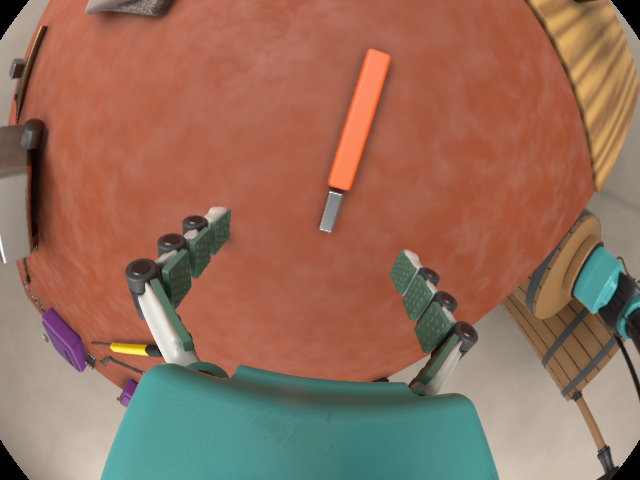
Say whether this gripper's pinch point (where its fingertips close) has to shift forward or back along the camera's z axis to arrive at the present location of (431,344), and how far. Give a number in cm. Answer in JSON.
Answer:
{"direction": "back", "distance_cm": 5.5}

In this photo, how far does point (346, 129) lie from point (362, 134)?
1.7 centimetres

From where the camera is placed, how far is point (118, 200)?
248mm

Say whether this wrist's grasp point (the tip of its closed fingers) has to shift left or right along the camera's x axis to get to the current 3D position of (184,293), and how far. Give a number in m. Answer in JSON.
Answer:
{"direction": "left", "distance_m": 0.060}

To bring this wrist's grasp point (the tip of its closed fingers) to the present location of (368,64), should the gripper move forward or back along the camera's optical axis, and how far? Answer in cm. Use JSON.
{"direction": "forward", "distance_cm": 2.6}

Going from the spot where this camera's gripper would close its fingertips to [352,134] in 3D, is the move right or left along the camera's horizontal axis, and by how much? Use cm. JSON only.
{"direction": "right", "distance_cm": 3.6}

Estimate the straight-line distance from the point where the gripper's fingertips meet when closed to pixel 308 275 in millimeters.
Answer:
163

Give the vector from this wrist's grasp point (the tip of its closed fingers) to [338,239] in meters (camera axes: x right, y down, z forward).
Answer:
(0.026, -0.003, 0.131)

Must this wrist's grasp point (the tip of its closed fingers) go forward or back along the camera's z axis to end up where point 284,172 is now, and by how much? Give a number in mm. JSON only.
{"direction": "forward", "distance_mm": 93}

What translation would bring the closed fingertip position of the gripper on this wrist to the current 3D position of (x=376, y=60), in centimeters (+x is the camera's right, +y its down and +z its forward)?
(6.0, -18.2, 2.4)

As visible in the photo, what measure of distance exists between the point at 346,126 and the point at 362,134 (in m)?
0.02

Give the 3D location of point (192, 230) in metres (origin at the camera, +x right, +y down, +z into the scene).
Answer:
(-0.066, -0.005, 0.105)

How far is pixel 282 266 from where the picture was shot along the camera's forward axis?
0.980ft

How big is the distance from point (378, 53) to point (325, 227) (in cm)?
20.4

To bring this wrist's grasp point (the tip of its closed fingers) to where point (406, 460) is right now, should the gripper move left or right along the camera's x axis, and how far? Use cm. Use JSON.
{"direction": "right", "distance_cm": 1.9}

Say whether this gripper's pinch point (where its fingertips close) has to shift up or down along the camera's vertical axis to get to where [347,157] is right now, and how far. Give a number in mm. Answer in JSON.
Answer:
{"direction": "up", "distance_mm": 87}

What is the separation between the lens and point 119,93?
176 millimetres

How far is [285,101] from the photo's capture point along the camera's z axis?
0.676ft

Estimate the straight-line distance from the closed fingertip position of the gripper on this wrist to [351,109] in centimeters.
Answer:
14.6

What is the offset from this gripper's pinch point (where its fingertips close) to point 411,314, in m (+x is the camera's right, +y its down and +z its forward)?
(0.056, 0.040, -0.031)
